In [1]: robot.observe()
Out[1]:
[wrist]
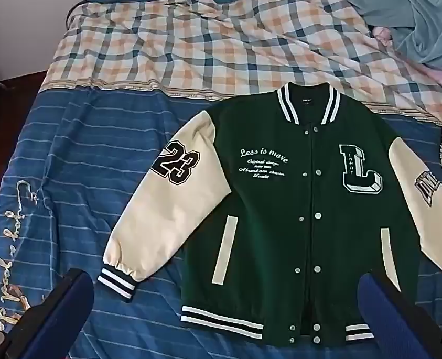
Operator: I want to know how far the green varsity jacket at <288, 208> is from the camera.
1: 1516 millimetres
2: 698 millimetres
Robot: 2
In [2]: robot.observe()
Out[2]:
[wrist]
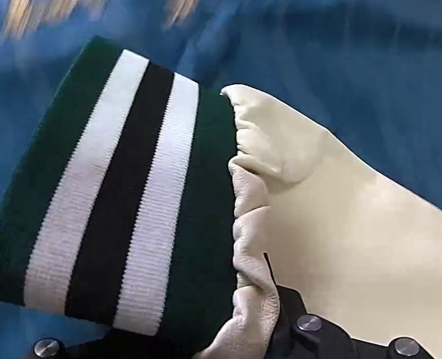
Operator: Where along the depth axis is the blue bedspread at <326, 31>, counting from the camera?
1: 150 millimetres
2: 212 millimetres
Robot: 2
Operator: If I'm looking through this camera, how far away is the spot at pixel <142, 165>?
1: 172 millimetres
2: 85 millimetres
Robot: 2
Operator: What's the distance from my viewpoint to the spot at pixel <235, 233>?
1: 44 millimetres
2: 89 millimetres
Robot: 2
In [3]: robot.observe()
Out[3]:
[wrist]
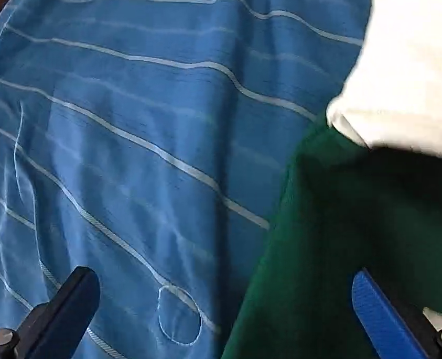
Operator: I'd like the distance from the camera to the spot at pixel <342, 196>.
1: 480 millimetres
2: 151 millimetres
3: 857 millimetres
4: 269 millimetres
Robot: 2
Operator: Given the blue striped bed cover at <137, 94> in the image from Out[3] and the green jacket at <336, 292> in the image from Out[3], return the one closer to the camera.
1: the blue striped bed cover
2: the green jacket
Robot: 2
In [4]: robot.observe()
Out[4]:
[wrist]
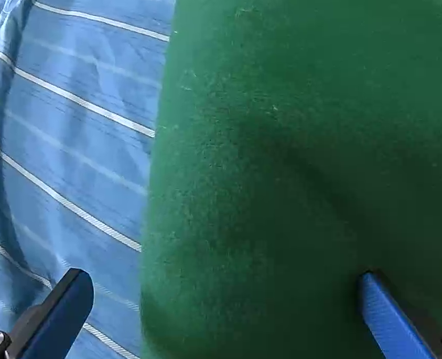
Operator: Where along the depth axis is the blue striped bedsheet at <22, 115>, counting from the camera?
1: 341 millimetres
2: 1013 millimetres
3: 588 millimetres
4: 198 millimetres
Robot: 4
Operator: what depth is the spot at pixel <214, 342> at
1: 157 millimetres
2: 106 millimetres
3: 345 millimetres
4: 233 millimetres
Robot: 2
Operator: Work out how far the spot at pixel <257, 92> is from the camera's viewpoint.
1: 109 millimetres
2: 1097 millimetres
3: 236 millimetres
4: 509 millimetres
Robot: 1
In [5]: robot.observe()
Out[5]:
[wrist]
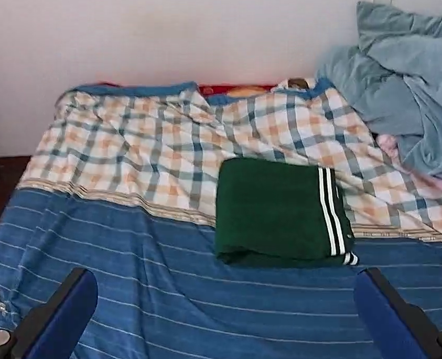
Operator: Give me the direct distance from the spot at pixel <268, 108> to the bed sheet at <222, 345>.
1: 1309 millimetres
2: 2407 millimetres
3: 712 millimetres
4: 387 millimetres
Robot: 3
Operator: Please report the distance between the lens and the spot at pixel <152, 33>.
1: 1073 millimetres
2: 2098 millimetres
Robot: 1
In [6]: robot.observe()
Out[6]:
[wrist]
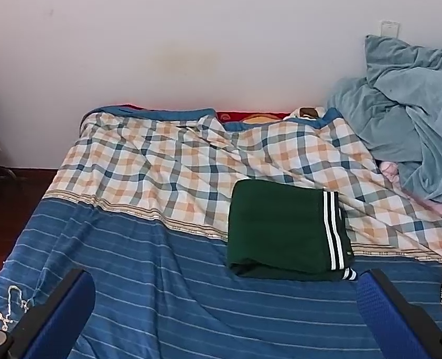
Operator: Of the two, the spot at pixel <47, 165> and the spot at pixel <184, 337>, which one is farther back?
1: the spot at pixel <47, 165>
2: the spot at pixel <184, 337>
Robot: 1
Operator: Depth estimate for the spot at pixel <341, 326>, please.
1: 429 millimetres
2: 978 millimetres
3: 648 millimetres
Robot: 3
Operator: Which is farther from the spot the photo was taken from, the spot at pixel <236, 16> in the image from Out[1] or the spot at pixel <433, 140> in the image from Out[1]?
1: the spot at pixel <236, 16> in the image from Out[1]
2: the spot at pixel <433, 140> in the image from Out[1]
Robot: 1
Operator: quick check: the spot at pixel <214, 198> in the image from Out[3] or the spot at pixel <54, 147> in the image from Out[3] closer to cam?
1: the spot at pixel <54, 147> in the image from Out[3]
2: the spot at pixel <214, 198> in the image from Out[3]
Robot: 2
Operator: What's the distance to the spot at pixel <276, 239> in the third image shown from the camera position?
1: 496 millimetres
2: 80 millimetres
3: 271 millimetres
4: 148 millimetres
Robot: 4
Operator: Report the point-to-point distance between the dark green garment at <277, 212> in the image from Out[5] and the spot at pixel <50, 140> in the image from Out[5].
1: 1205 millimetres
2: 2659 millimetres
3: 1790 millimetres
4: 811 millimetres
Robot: 4
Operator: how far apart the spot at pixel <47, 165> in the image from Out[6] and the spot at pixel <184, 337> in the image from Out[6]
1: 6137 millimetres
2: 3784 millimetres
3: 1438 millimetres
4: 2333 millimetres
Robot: 3
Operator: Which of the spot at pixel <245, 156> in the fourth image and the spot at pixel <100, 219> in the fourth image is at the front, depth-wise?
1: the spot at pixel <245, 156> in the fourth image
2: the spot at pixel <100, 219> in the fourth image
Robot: 1
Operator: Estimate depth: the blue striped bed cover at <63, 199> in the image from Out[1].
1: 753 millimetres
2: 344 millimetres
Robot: 1
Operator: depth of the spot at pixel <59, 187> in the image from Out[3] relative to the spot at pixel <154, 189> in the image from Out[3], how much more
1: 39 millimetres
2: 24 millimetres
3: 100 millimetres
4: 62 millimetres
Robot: 1
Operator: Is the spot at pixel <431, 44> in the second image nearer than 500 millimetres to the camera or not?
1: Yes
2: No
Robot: 1
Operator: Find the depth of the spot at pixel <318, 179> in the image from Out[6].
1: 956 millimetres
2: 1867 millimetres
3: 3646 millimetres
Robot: 1
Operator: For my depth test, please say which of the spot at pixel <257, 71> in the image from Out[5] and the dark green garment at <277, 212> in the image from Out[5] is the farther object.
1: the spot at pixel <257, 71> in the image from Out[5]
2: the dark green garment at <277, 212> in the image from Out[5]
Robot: 1
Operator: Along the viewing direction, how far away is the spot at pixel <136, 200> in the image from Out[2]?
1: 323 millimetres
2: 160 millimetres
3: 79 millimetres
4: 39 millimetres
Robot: 3
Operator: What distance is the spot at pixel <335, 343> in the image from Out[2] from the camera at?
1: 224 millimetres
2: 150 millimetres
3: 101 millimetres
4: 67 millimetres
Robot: 4
